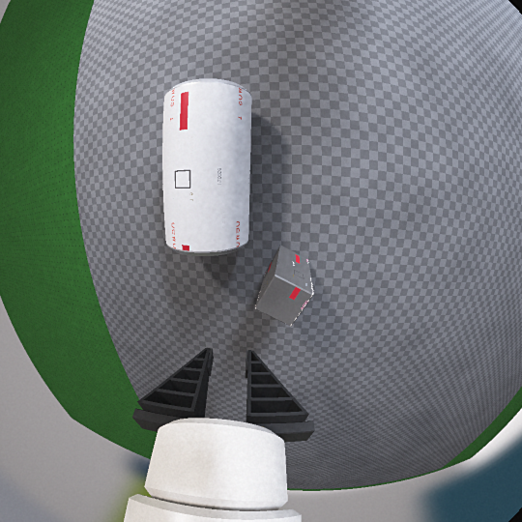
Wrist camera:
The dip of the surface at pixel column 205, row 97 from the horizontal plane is 18°.
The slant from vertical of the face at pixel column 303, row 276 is 0°.
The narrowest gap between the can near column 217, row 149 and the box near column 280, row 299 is 26 millimeters.
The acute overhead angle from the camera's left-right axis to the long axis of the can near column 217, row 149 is 87°.
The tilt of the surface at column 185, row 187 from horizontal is 4°.
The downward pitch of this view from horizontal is 69°.
